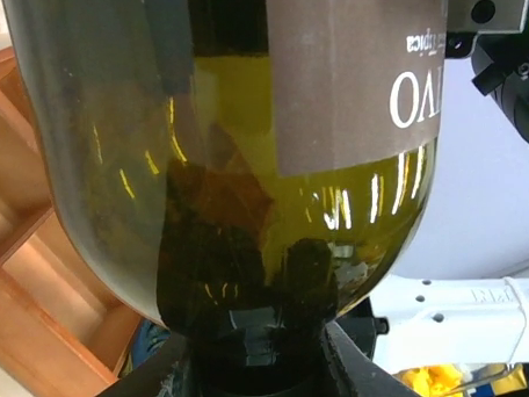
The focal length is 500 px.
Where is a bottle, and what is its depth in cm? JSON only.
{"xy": [241, 192], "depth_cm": 7.6}
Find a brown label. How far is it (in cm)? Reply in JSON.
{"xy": [354, 33], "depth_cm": 6.9}
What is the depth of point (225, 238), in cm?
8.0
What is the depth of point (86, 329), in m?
0.34
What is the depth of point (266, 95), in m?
0.07
